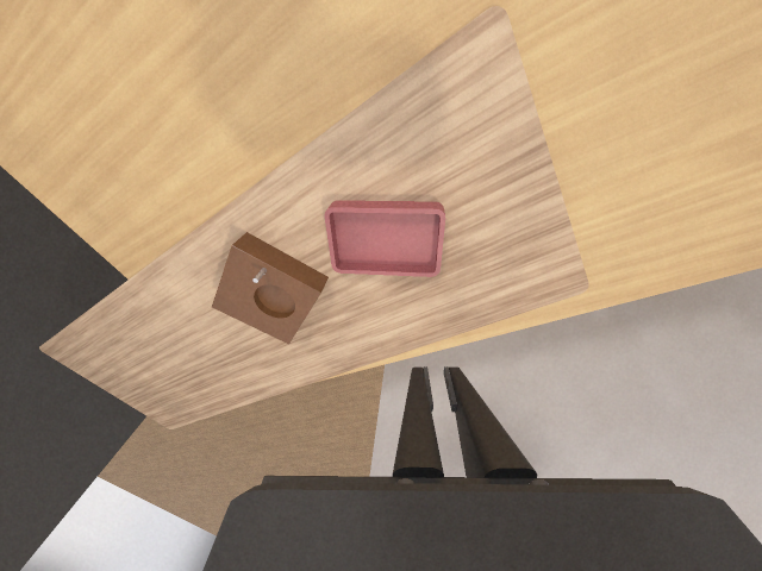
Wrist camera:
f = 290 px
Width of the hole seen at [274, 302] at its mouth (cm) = 4 cm
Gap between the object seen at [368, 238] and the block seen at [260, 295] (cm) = 2 cm
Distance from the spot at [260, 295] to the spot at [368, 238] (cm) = 13 cm
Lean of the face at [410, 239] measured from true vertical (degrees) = 90 deg
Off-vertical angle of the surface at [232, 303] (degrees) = 90 deg
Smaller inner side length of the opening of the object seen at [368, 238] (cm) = 6 cm
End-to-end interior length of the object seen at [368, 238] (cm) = 9 cm
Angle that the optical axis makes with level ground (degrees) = 54 deg
